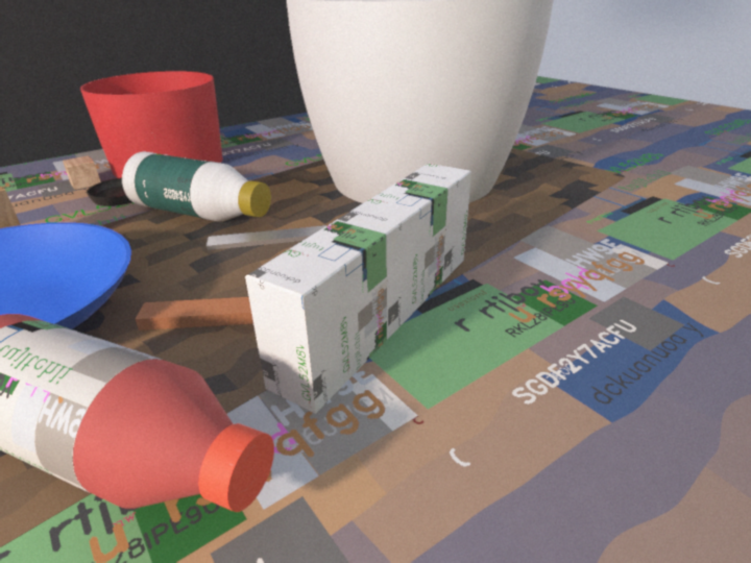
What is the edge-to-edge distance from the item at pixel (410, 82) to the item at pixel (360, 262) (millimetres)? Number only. 57
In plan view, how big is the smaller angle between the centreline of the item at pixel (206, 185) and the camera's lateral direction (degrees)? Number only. 25
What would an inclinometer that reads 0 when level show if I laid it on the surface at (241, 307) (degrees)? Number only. 0
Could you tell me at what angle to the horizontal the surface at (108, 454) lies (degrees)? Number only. 59
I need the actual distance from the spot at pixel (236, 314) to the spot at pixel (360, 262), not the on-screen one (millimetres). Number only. 110
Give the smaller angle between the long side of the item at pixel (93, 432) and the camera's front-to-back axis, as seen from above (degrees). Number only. 66
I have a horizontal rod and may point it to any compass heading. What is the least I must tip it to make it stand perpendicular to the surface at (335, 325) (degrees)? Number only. 0
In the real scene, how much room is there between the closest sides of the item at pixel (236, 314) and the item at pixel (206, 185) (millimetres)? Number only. 116
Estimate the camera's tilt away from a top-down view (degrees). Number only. 58
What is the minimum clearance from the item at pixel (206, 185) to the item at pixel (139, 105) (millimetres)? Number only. 44
